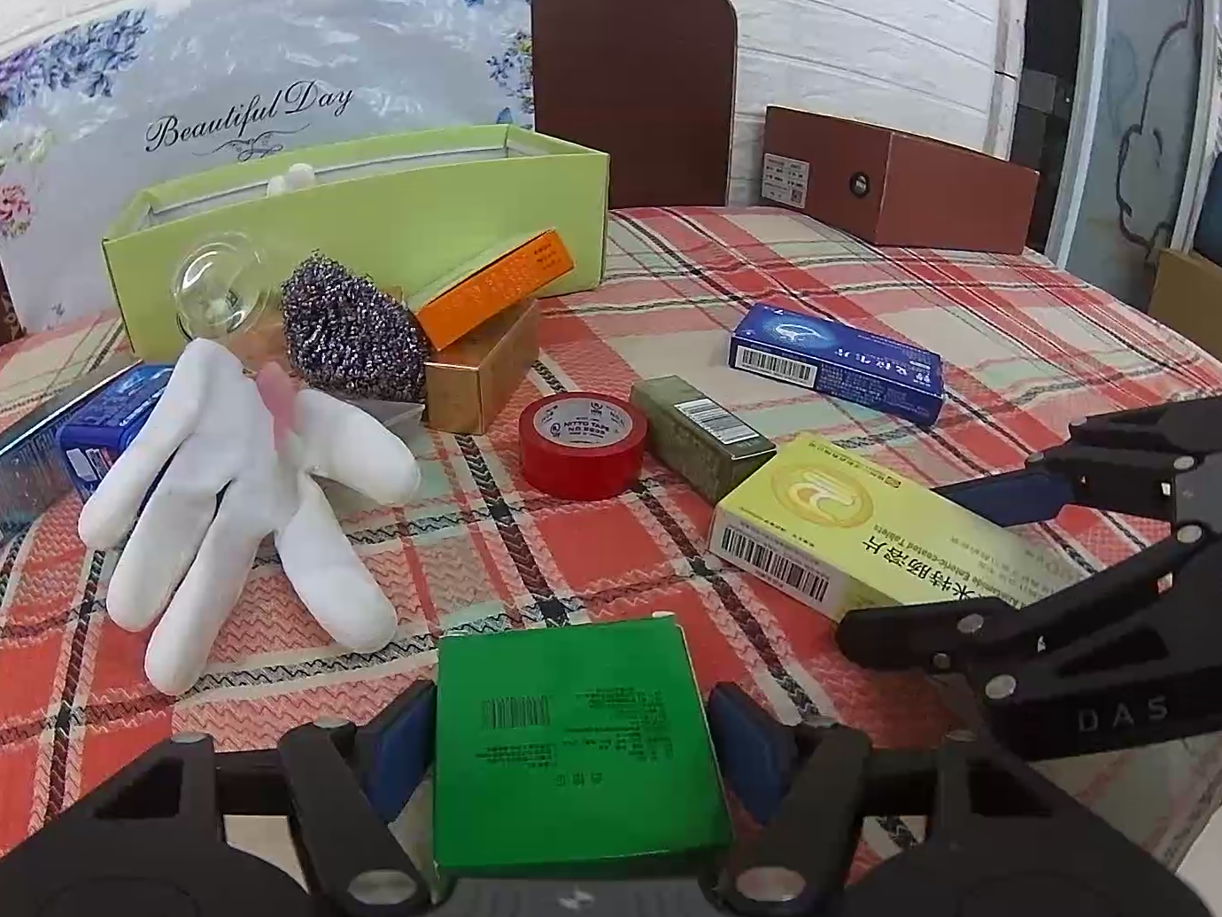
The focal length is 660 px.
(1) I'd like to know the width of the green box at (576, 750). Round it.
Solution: Approximately 5 cm.
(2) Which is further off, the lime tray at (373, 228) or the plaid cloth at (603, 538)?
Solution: The lime tray.
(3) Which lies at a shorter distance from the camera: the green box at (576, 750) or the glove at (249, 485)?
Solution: The green box, I think.
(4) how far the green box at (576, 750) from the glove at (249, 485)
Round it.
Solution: About 13 cm, straight-line.
